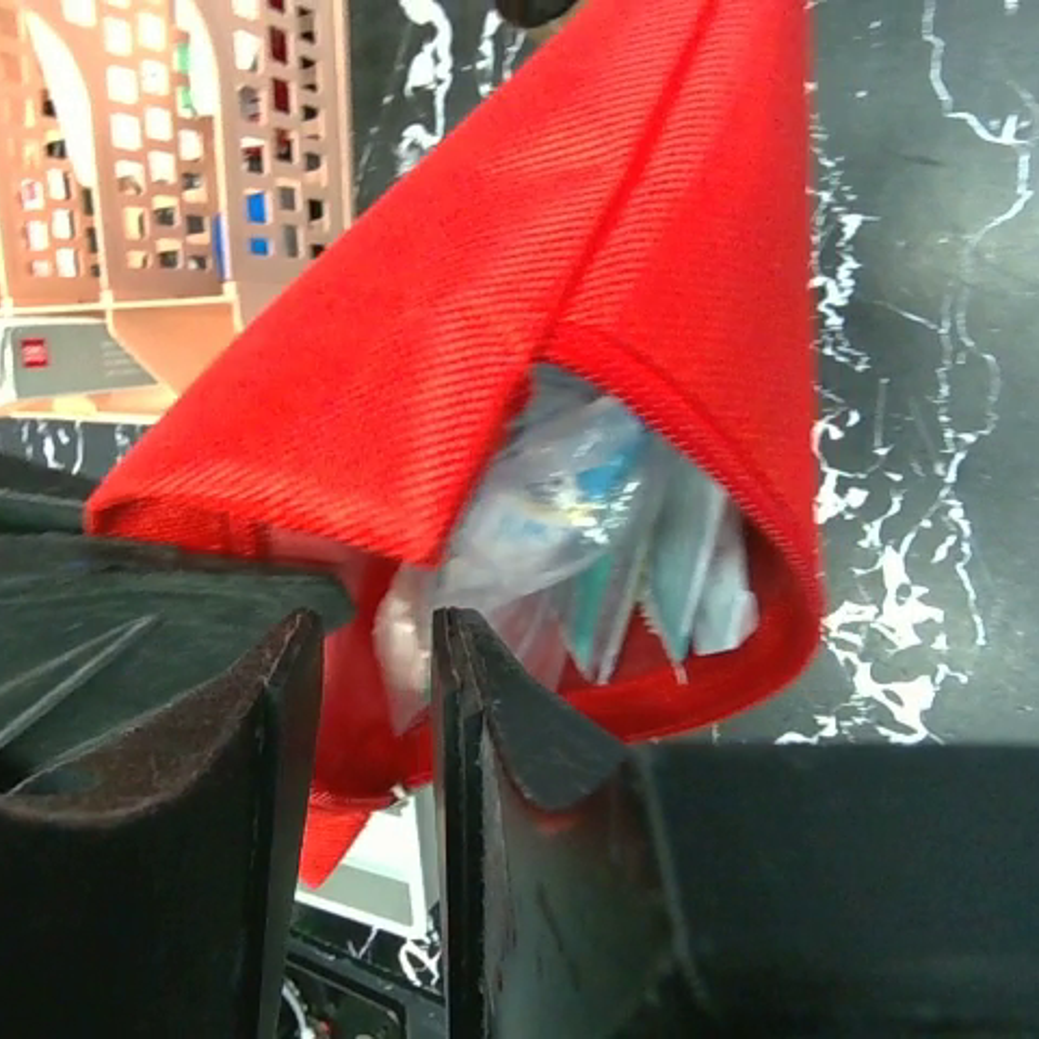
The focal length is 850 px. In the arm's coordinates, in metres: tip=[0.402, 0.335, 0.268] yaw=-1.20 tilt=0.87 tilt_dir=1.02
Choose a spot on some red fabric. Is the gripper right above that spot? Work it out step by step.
Red fabric: pixel (609, 221)
Going straight down, the gripper lands at: (454, 587)
Offset right in the image: about 0.039 m
Offset up in the image: about 0.064 m
Image right, in the arm's axes = (cos(yaw), sin(yaw)) = (cos(-1.20), sin(-1.20)) = (0.362, -0.932)
Image up, in the arm's axes = (-sin(yaw), cos(yaw)) = (0.932, 0.362)
Move = offset right * image right + offset up * image up = 0.039 * (0.362, -0.932) + 0.064 * (0.932, 0.362) = (0.074, -0.013) m
Goal = tip + move = (0.402, 0.335) + (0.074, -0.013) = (0.476, 0.322) m
Length of the move = sqrt(0.074^2 + (-0.013)^2) = 0.075 m
Lined up (within 0.02 m)? 0.075 >= 0.02, so no
